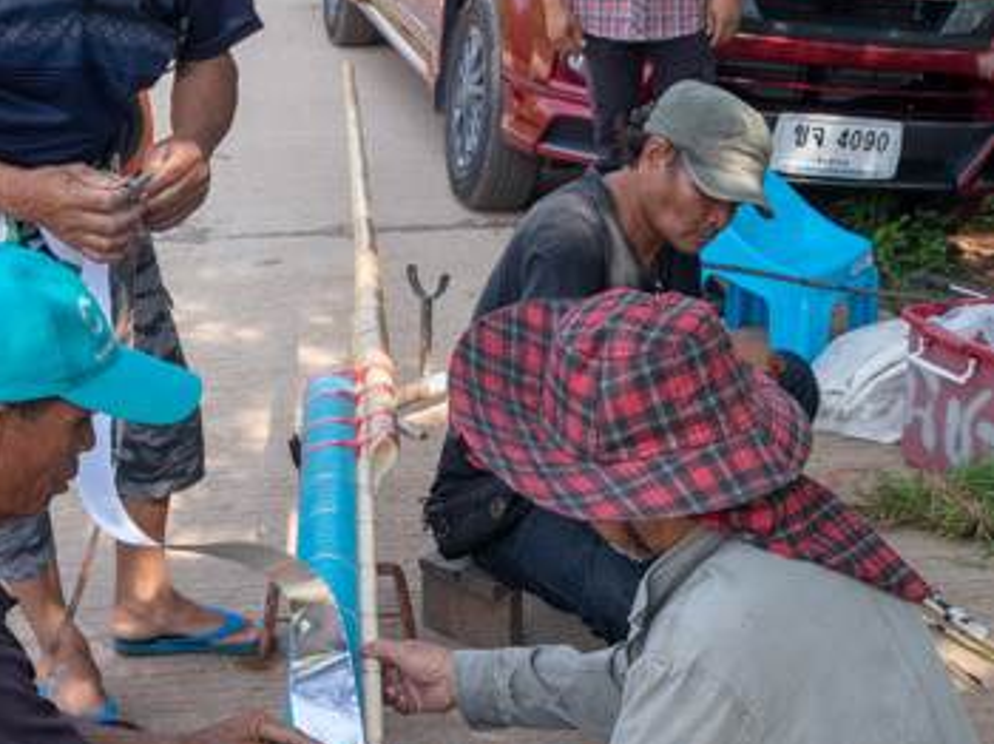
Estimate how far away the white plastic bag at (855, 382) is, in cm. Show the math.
Edge pixels: (883, 319), (884, 446)
Actual span across the view ≈ 36.7 cm
Span in the image = sqrt((884 - 883)^2 + (446 - 319)^2) = 127 px
Focal length ≈ 1580 px
Distance = focal length * actual span / span in the image = 1580 * 36.7 / 127 = 456.6 cm
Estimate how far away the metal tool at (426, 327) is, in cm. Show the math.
Edge pixels: (412, 262), (426, 375)
Actual span across the view ≈ 30.2 cm
Span in the image = sqrt((426 - 412)^2 + (375 - 262)^2) = 114 px
Distance = focal length * actual span / span in the image = 1580 * 30.2 / 114 = 418.6 cm
